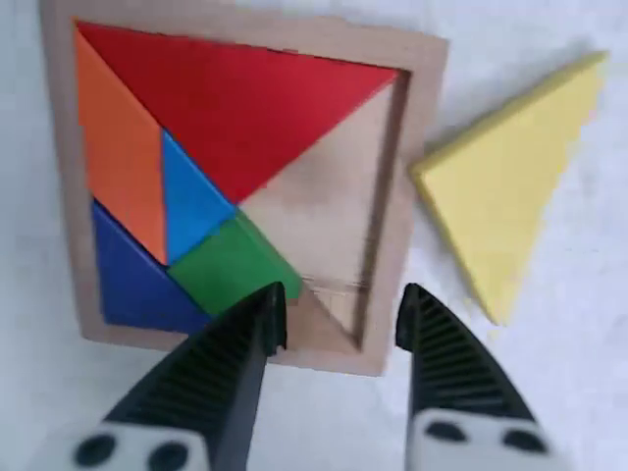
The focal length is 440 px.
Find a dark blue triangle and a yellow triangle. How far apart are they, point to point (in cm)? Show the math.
Dark blue triangle: pixel (132, 285), depth ≈ 16.8 cm
Yellow triangle: pixel (515, 187), depth ≈ 14.6 cm
Offset in the image plane ≈ 13.9 cm
Depth offset = 16.8 - 14.6 = 2.2 cm
Straight-line distance = √(offset in the image plane² + depth offset²) = √(13.9² + 2.2²) = 14.1 cm
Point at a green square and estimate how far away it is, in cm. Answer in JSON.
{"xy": [231, 266], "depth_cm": 16.2}
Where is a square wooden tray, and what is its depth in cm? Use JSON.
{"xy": [417, 129], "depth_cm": 14.7}
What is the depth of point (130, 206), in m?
0.16
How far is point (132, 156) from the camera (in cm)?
15.1
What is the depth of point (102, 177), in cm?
15.5
